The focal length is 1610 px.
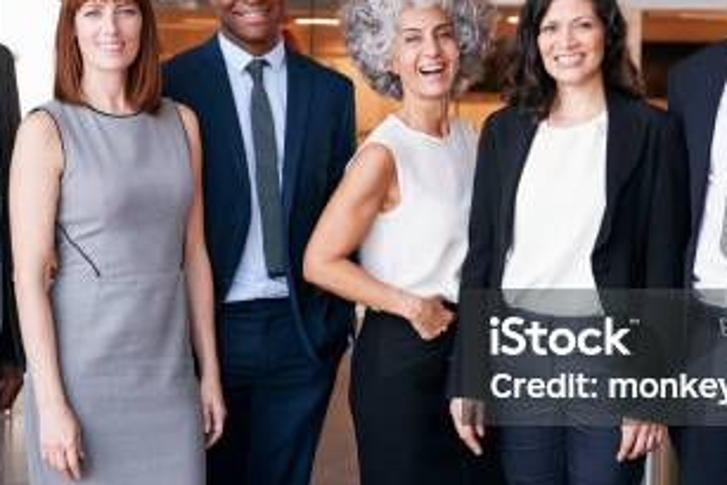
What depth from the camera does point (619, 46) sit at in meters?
3.72

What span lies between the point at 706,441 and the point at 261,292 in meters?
1.15

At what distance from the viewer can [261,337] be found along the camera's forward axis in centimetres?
406

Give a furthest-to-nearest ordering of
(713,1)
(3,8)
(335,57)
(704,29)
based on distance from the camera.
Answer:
(704,29)
(713,1)
(335,57)
(3,8)

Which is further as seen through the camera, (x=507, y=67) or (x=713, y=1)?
(x=713, y=1)

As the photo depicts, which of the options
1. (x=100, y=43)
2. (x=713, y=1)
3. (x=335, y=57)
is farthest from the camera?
(x=713, y=1)

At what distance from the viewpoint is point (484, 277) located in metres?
3.73

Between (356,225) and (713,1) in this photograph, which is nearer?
(356,225)

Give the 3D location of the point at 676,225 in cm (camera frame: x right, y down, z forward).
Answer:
(71, -4, 364)

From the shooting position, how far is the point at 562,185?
11.9 ft

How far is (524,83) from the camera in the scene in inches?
147

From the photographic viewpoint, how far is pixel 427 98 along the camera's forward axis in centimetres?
389

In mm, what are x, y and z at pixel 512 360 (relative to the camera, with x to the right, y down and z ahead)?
(338, 268, 3653)

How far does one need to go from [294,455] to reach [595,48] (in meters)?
1.33

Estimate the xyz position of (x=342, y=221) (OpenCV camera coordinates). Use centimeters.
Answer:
(-5, -5, 383)

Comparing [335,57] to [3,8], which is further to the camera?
[335,57]

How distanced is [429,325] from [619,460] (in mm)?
541

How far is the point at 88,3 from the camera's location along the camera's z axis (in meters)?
3.57

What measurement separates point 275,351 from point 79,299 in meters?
0.65

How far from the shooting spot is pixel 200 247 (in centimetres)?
382

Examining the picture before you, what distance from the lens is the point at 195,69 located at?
163 inches

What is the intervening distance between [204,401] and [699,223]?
4.12 feet

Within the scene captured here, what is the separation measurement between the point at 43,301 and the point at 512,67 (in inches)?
47.8
